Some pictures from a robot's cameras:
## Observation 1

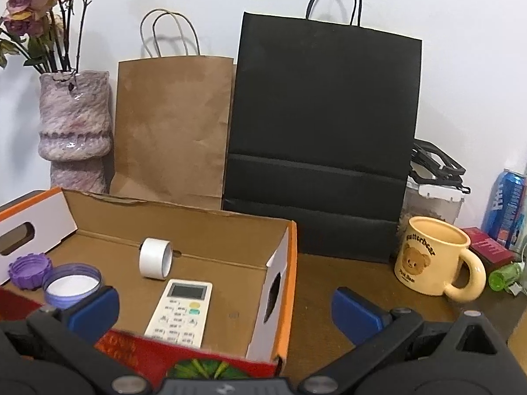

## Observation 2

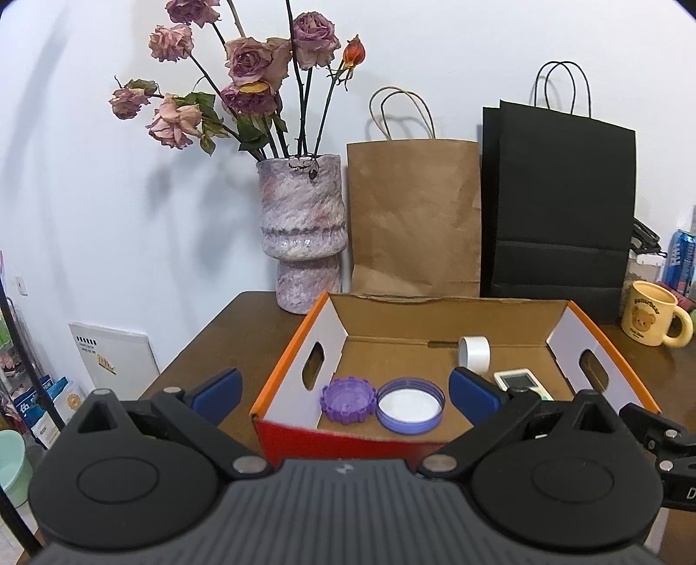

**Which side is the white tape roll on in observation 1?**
left

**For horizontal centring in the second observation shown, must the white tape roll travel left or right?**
left

